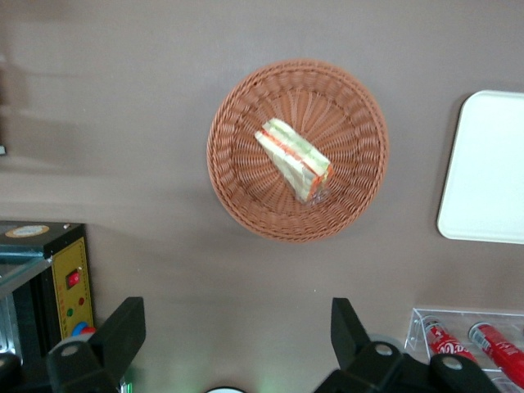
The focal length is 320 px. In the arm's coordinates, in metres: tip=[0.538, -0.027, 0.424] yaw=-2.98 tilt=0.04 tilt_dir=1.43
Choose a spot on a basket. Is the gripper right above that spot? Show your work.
Basket: pixel (246, 191)
Going straight down, the gripper lands at: (258, 182)
Gap right in the image ≈ -0.022 m
Gap up in the image ≈ -0.015 m
Image right, in the arm's axes = (cos(yaw), sin(yaw)) = (cos(-2.98), sin(-2.98)) = (-0.987, -0.161)
Image up, in the arm's axes = (-sin(yaw), cos(yaw)) = (0.161, -0.987)
Move = gap right * image right + gap up * image up = -0.022 * (-0.987, -0.161) + (-0.015) * (0.161, -0.987) = (0.019, 0.018) m
Goal = tip + move = (0.538, -0.027) + (0.019, 0.018) = (0.557, -0.009) m
Length of the move = sqrt(0.019^2 + 0.018^2) = 0.026 m
Lined up (within 0.02 m)? 0.026 >= 0.02, so no
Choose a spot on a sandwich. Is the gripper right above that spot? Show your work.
Sandwich: pixel (295, 160)
Going straight down, the gripper lands at: (258, 182)
Gap right in the image ≈ 0.056 m
Gap up in the image ≈ 0.047 m
Image right, in the arm's axes = (cos(yaw), sin(yaw)) = (cos(-2.98), sin(-2.98)) = (-0.987, -0.161)
Image up, in the arm's axes = (-sin(yaw), cos(yaw)) = (0.161, -0.987)
Move = gap right * image right + gap up * image up = 0.056 * (-0.987, -0.161) + 0.047 * (0.161, -0.987) = (-0.048, -0.055) m
Goal = tip + move = (0.538, -0.027) + (-0.048, -0.055) = (0.490, -0.082) m
Length of the move = sqrt((-0.048)^2 + (-0.055)^2) = 0.073 m
Lined up (within 0.02 m)? 0.073 >= 0.02, so no
